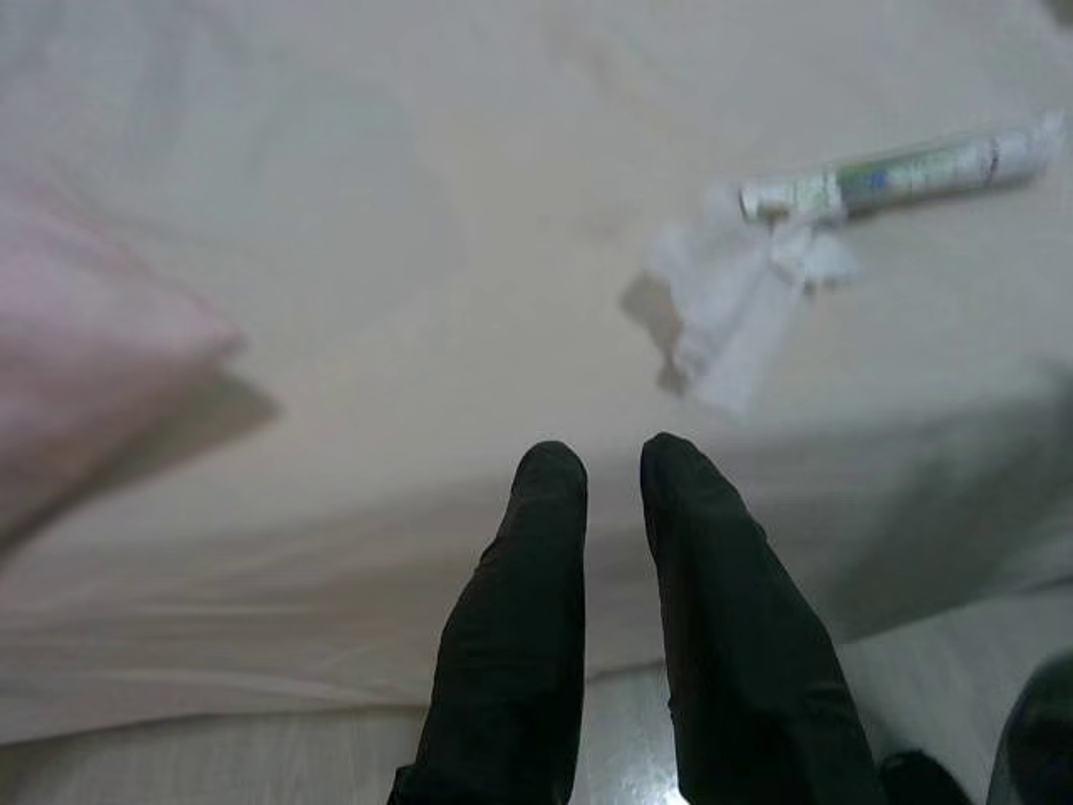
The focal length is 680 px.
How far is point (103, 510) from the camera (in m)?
0.279
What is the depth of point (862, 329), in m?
0.296
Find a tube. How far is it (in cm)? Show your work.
Position in the image: (907, 171)
Opposite edges: (901, 154), (912, 203)
Size in pixels = √((912 − 901)² + (203 − 154)²) = 50 px
Actual size ≈ 2.5 cm
Distance from the camera = focal length × actual size ÷ size in pixels = 680 × 2.5 ÷ 50 = 34.0 cm
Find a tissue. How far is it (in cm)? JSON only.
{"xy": [736, 304], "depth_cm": 30.4}
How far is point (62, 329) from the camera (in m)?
0.216
